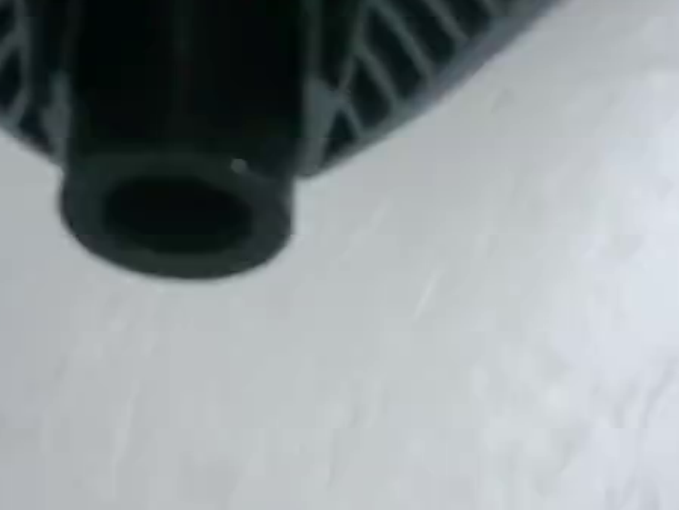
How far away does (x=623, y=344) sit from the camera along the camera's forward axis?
0.267m

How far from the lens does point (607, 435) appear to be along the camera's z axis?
272 millimetres

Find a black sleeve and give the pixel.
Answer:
(176, 208)

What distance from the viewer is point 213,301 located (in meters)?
0.271

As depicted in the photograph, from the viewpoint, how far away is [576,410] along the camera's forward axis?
271 millimetres

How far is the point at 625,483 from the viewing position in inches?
10.81
